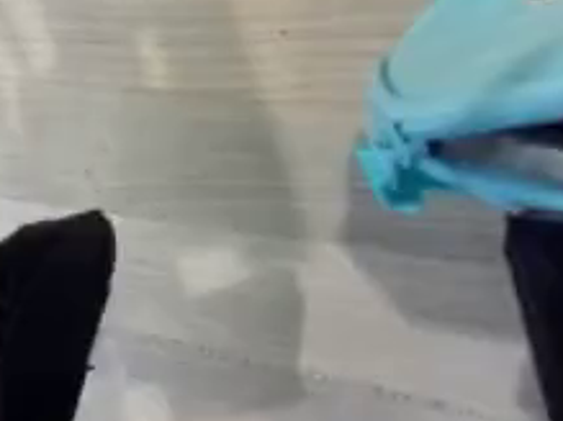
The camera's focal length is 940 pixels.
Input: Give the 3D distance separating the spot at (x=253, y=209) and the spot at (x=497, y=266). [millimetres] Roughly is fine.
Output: 89 mm
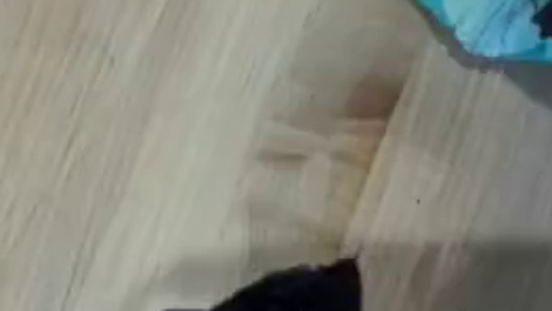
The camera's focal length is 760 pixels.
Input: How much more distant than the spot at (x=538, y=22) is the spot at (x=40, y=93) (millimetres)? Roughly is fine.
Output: 89 mm
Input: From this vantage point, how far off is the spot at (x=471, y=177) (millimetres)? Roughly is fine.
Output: 301 mm
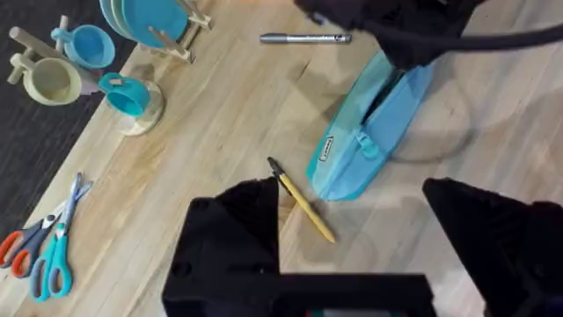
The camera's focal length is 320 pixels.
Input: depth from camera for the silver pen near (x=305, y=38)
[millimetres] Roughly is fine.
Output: 485 mm
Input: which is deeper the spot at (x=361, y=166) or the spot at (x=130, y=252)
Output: the spot at (x=130, y=252)
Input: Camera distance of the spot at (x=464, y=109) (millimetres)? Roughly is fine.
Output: 410 mm
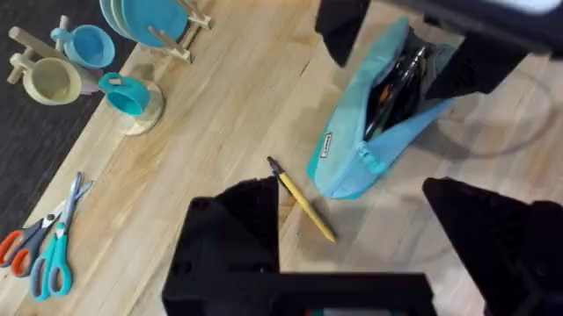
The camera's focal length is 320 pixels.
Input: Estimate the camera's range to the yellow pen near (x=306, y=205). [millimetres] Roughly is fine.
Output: 427 mm
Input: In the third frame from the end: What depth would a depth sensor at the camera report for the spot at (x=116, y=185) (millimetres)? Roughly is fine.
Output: 323 mm
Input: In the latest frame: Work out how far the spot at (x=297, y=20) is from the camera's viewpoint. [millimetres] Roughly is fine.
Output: 506 mm
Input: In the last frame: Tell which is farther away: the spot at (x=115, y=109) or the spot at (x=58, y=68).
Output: the spot at (x=115, y=109)
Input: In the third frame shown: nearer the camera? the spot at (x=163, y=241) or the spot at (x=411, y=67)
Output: the spot at (x=411, y=67)
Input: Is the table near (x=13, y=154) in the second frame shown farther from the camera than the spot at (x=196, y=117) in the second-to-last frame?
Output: nope
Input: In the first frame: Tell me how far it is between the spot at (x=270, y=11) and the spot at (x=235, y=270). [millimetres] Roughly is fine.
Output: 92 mm
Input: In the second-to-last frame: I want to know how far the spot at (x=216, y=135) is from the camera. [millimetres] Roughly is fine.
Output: 500 mm
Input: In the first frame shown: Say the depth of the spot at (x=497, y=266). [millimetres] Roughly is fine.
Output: 278 mm
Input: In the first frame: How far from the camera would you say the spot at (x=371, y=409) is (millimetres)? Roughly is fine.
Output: 311 mm
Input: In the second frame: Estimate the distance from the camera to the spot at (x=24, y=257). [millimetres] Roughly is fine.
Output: 323 mm
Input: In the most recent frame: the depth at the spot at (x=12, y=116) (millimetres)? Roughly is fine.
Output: 1897 mm
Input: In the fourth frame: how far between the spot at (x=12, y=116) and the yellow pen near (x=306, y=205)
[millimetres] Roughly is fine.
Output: 2208 mm
